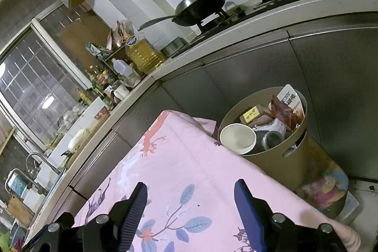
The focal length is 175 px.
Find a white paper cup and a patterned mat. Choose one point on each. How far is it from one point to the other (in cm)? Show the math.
White paper cup: pixel (237, 137), depth ≈ 36.3 cm
Patterned mat: pixel (325, 189), depth ≈ 32.3 cm
Offset across the image ≈ 26.7 cm
Depth offset = 36.3 - 32.3 = 4.0 cm
Straight-line distance = √(offset across the image² + depth offset²) = √(26.7² + 4.0²) = 27.0 cm
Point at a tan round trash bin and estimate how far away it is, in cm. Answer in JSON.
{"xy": [280, 160], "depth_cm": 29.0}
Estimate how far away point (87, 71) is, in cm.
119.9
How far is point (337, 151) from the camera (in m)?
0.462
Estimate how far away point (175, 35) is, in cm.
112.8
